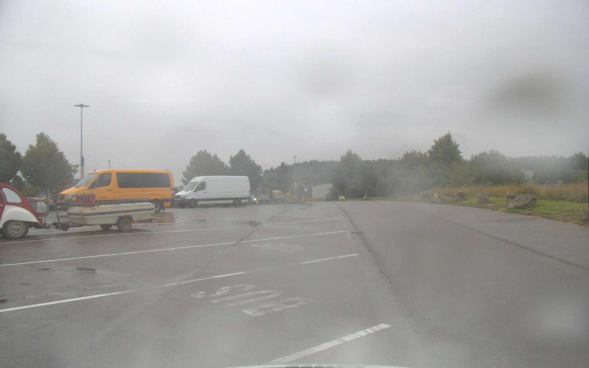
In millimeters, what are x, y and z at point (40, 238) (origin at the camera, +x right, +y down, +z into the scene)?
(-7015, 1480, 13442)

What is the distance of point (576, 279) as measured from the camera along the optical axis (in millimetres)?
7154

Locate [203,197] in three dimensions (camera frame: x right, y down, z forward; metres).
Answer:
(-7.95, 1.27, 41.14)

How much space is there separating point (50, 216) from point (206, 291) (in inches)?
350

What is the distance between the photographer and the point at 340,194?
7858 cm

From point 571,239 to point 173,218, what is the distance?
21065mm

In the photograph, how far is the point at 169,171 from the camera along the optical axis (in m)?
27.7

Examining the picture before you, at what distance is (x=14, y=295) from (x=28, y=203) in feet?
7.52

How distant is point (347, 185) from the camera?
77.9 meters

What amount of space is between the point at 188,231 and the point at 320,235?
409 cm

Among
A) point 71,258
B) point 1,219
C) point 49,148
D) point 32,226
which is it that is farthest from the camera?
point 49,148

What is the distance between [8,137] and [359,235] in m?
34.7

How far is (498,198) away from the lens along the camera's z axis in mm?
26323

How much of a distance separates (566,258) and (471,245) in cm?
231

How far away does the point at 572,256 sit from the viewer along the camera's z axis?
29.6ft

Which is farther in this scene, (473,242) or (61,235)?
(61,235)

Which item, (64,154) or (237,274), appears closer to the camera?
(237,274)

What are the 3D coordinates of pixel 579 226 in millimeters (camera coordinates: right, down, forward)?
(7503, 1167, 13247)

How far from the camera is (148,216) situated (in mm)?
15405

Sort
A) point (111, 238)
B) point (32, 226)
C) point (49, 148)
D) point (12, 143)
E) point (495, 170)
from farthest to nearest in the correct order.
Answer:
1. point (495, 170)
2. point (49, 148)
3. point (12, 143)
4. point (111, 238)
5. point (32, 226)

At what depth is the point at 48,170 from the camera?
140 ft

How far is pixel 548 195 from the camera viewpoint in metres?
23.2

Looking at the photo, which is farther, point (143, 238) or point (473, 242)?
point (143, 238)
